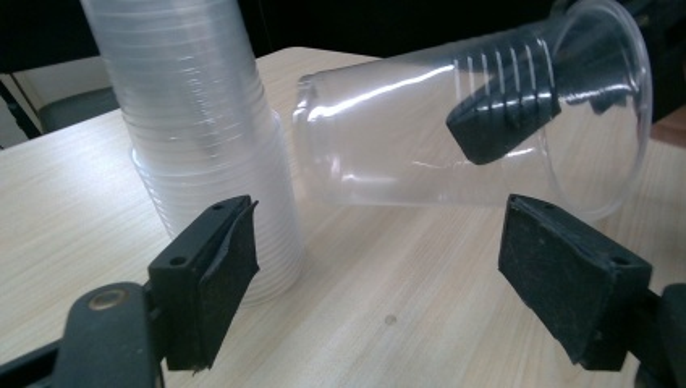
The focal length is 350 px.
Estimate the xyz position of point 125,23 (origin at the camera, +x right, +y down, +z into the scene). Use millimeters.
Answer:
(-75, -59, 120)

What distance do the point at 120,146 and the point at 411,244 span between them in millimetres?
322

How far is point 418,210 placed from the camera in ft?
0.849

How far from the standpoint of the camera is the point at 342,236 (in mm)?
241

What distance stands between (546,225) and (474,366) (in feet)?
0.377

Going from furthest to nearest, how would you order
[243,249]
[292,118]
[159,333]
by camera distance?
1. [292,118]
2. [243,249]
3. [159,333]

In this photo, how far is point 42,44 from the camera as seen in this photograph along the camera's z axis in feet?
2.638

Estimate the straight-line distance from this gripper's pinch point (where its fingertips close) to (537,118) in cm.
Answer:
7.4

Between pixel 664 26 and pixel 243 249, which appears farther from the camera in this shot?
pixel 664 26

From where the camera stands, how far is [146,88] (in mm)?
131

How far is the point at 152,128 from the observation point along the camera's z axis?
0.140m

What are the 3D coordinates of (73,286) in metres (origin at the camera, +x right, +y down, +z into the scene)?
(-0.169, 0.058, 0.217)

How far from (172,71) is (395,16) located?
1046mm

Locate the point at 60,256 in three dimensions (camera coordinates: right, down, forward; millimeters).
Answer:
(-195, 43, 240)

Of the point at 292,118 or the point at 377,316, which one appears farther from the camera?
the point at 292,118

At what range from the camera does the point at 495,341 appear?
6.89 inches

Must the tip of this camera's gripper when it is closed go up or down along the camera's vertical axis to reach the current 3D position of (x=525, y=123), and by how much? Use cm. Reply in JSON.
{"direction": "up", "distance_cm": 3.4}

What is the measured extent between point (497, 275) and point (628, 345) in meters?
0.145

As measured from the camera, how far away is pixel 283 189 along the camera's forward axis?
183 millimetres

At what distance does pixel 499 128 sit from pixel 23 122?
117.9cm

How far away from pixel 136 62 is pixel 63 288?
0.564 feet

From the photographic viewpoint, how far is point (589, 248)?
0.070m

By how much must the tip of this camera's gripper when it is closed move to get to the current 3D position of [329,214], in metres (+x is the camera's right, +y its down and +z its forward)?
(-0.020, 0.007, 0.146)

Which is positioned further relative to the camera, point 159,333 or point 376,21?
point 376,21

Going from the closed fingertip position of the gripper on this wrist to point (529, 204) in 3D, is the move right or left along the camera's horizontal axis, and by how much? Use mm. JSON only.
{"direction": "right", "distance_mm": 38}

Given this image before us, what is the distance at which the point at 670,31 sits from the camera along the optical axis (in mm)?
118

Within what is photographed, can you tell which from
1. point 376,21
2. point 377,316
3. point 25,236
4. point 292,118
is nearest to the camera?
point 377,316
